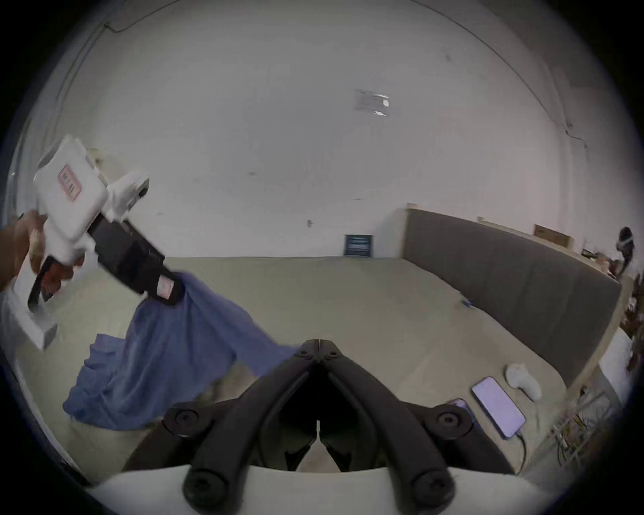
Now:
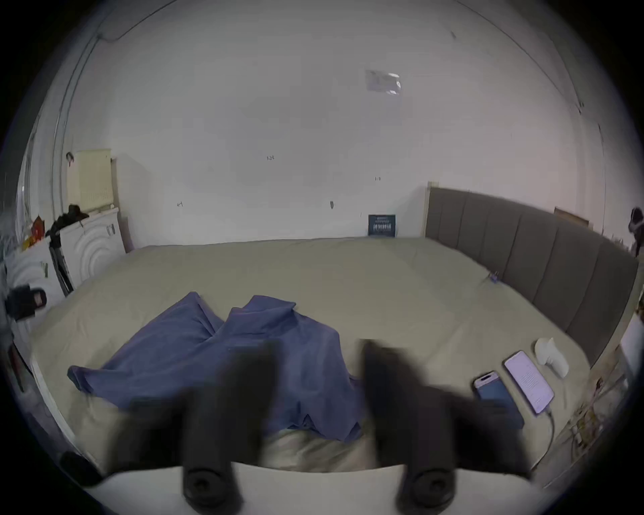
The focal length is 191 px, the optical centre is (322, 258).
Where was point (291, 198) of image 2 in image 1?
[270, 215]
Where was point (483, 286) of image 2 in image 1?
[456, 310]
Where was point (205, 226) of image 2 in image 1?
[184, 238]
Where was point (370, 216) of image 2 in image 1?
[347, 236]
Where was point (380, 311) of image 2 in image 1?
[350, 337]
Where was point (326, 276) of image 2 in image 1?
[299, 298]
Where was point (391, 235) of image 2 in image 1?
[367, 256]
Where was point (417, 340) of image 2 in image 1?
[384, 366]
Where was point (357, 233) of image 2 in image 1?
[333, 252]
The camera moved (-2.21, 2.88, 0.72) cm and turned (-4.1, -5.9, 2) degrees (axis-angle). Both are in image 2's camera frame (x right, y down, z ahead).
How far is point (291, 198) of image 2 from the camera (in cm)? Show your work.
In image 1: (270, 215)
Lens distortion: small
With the camera's turn undone = (270, 215) rotated by (4.1, 5.9, -2) degrees = (288, 203)
Parallax in y = 203 − 198 = 5 px, too small to triangulate
Depth ≈ 102.7 cm
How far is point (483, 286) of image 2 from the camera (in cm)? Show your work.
In image 1: (456, 310)
Lens distortion: too large to triangulate
Depth ≈ 46.1 cm
